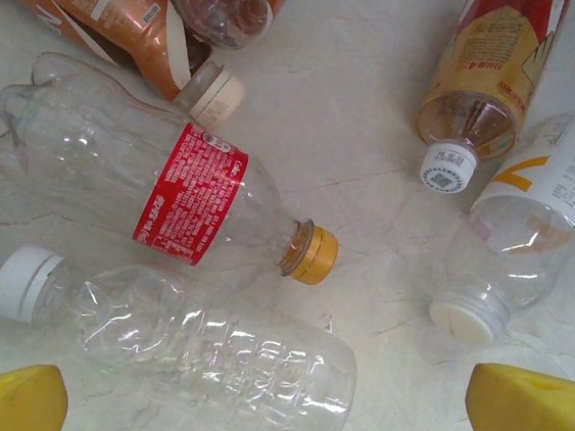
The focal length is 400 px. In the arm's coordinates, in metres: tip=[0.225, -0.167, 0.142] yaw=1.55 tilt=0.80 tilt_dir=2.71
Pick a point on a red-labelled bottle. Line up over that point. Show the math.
Red-labelled bottle: pixel (161, 188)
Spot straight below the gripper: (192, 368)
Gap right in the image ~ -0.017 m
Gap up in the image ~ 0.070 m
Image right, in the arm's axes = (cos(yaw), sin(yaw)) = (cos(1.55), sin(1.55)) = (0.021, 1.000)
Image up, in the arm's axes = (-sin(yaw), cos(yaw)) = (-1.000, 0.021)
Move = gap right * image right + gap up * image up = -0.017 * (0.021, 1.000) + 0.070 * (-1.000, 0.021) = (-0.070, -0.016) m
Goal = tip + move = (0.225, -0.167) + (-0.070, -0.016) = (0.155, -0.183) m
Length of the move = sqrt((-0.070)**2 + (-0.016)**2) = 0.072 m
Lined up before moving (within 0.02 m)? 0.072 >= 0.02, so no
